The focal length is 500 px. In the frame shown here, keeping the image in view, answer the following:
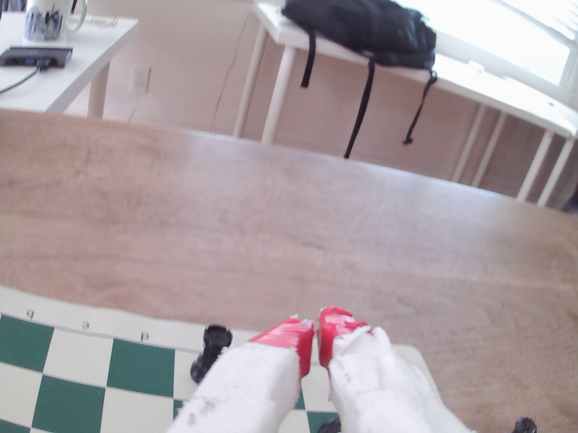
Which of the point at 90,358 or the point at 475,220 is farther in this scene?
the point at 475,220

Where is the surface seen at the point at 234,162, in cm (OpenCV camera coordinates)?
(-5.5, -5.5, 50.1)

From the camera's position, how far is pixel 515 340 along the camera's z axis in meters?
0.371

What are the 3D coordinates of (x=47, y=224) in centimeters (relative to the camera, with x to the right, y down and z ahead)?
(-18.0, 0.5, 33.2)

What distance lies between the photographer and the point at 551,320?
413 mm

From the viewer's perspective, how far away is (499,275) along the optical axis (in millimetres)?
457

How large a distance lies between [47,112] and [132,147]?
5.01 inches

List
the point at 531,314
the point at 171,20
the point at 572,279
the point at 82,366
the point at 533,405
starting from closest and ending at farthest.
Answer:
1. the point at 82,366
2. the point at 533,405
3. the point at 531,314
4. the point at 572,279
5. the point at 171,20

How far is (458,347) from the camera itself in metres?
0.346

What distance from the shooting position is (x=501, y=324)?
0.386 meters

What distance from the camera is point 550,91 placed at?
237.8 cm

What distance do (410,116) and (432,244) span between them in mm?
2103

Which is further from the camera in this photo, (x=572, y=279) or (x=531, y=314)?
(x=572, y=279)

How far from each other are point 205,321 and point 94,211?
13.8 cm

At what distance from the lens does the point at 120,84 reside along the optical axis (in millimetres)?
2132

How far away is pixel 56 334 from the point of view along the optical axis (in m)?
0.251

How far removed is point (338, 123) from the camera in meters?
2.417

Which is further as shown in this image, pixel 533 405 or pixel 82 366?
pixel 533 405

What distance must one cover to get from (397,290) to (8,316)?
0.954 feet

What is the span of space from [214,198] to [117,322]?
176mm

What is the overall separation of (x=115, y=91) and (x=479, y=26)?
183.8 centimetres

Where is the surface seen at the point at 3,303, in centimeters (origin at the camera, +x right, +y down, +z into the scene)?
(-17.5, 5.3, 25.4)

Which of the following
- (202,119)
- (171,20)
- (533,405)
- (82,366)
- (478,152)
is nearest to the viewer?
(82,366)
